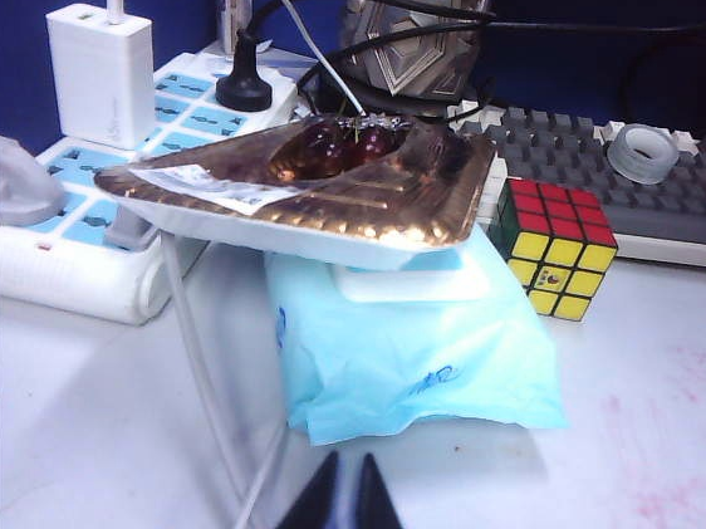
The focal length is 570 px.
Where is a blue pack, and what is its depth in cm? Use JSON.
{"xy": [372, 366], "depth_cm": 22.0}
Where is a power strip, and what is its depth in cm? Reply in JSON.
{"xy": [57, 261], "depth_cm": 25.8}
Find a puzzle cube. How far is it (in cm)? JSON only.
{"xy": [550, 230], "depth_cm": 31.0}
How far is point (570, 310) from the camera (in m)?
0.336
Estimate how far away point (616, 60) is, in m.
0.553
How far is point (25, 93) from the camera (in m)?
0.308
